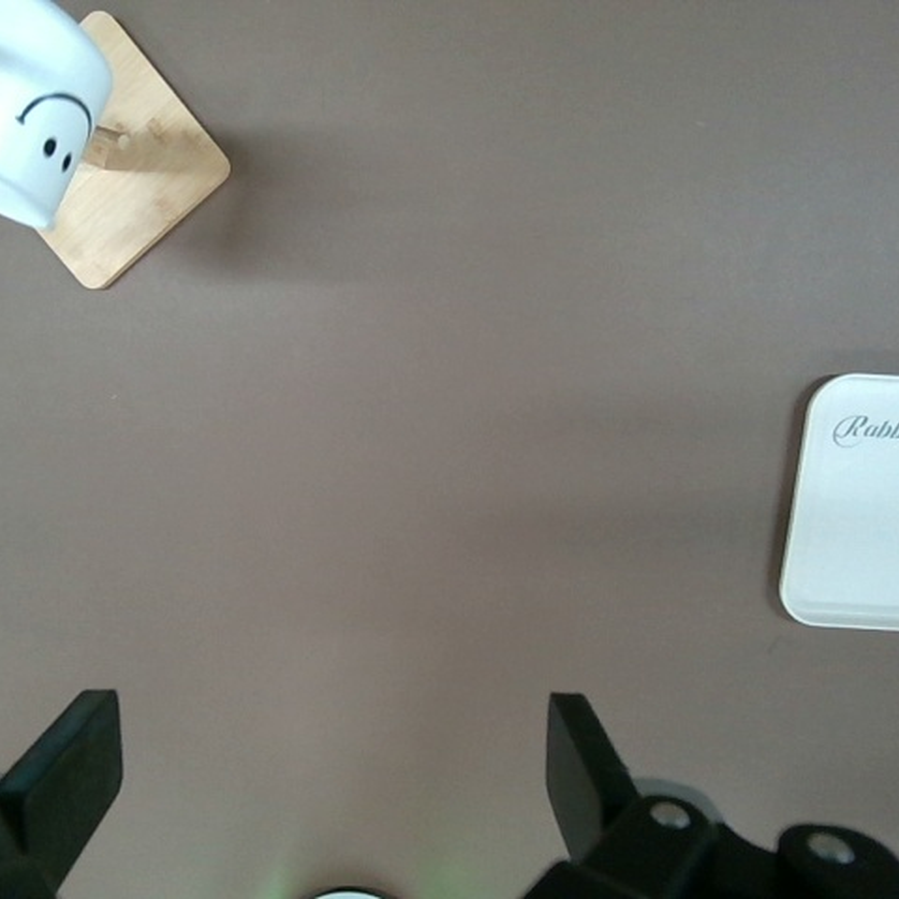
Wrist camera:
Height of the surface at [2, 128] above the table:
28.5 centimetres
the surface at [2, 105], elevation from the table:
28.7 centimetres
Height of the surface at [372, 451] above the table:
0.0 centimetres
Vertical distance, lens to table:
62.1 centimetres
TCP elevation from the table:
47.1 centimetres
